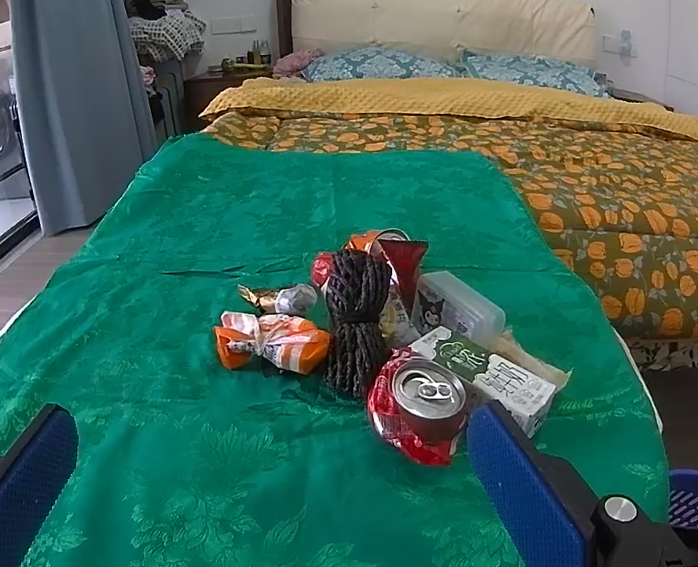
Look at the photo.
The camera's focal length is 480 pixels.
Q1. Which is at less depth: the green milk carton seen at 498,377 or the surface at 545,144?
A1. the green milk carton seen at 498,377

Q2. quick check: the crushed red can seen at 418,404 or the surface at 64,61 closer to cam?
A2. the crushed red can seen at 418,404

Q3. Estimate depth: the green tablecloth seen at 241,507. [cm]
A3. 28.0cm

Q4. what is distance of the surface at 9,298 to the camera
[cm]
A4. 130.9cm

